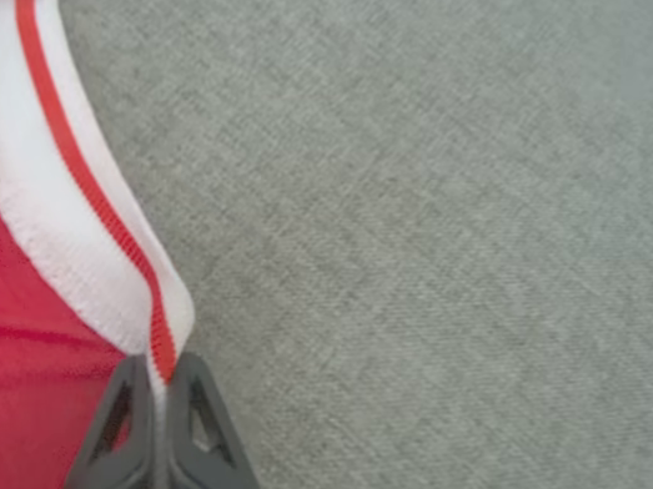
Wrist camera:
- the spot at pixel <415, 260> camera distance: 0.126 metres
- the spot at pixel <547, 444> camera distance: 0.119 metres
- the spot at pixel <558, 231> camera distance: 0.142 metres
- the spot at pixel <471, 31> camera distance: 0.162 metres
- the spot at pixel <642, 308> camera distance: 0.141 metres
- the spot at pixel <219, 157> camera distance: 0.121 metres
